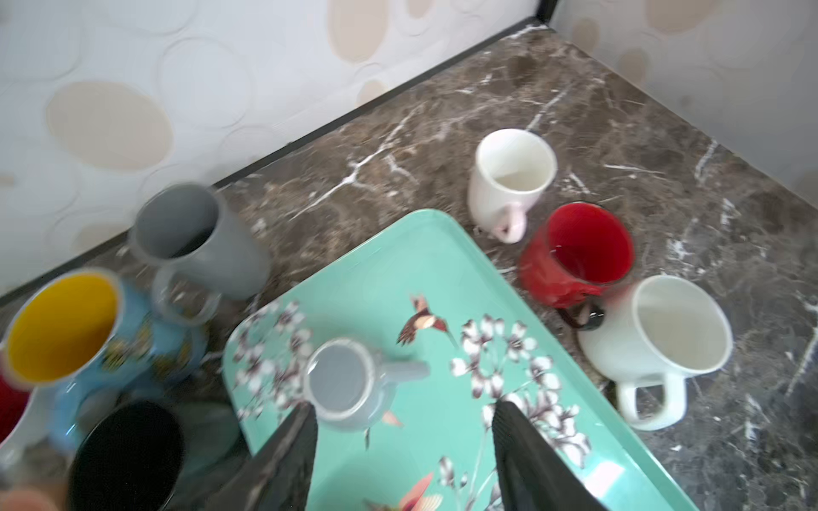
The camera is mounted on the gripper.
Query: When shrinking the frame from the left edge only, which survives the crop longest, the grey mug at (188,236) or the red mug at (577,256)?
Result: the red mug
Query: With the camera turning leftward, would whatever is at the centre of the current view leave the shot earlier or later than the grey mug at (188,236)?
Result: earlier
